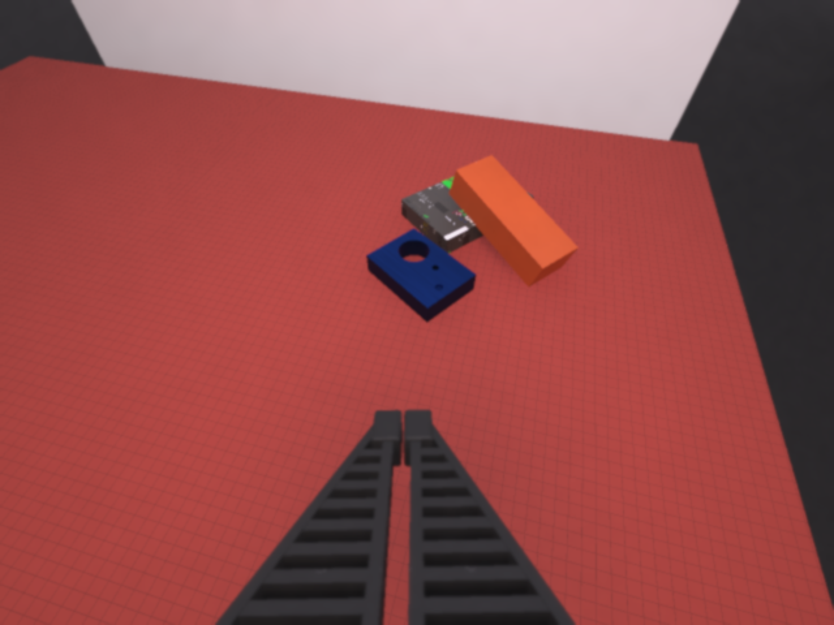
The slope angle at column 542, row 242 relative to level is 14°.
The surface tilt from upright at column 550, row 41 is 0°.
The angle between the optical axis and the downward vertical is 39°.
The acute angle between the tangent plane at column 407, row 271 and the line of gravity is 90°.
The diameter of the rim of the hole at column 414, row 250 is 3.2 cm.
